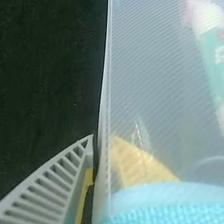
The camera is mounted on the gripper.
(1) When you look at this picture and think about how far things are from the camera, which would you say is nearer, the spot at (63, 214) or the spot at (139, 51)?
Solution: The spot at (63, 214)
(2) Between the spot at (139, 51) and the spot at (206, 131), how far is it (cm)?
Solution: 7.2cm
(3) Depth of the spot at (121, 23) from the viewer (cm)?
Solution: 22.2cm
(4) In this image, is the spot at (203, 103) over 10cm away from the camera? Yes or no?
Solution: Yes
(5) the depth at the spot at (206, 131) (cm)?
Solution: 19.5cm
